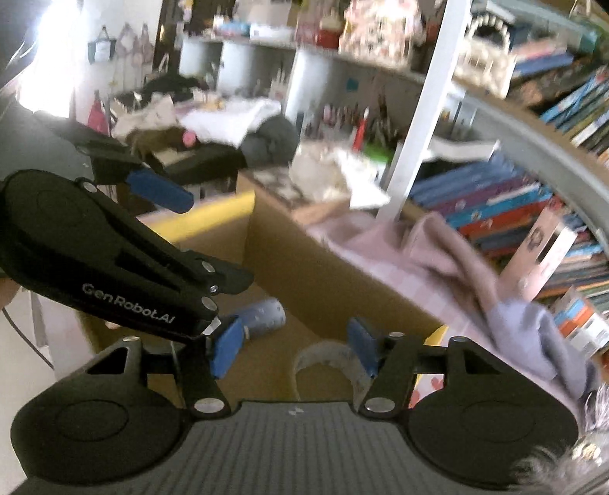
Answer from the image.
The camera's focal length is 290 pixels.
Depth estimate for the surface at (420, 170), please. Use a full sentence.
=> From the lens, the surface at (420, 170) is about 56.9 centimetres away.
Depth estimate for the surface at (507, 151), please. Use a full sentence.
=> From the lens, the surface at (507, 151) is about 55.0 centimetres away.
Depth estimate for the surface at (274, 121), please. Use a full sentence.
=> From the lens, the surface at (274, 121) is about 63.0 centimetres away.
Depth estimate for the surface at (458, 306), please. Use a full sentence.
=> From the lens, the surface at (458, 306) is about 42.3 centimetres away.
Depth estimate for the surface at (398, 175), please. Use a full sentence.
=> From the lens, the surface at (398, 175) is about 51.9 centimetres away.
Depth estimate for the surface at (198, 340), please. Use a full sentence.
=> From the lens, the surface at (198, 340) is about 8.6 centimetres away.
